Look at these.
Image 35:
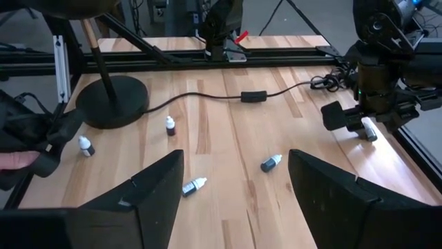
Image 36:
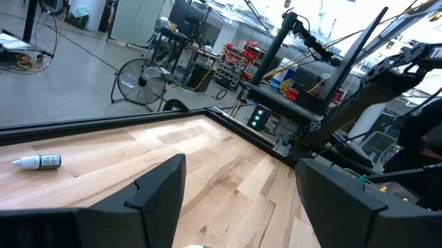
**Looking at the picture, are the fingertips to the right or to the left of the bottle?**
Right

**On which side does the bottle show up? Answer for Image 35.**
Left

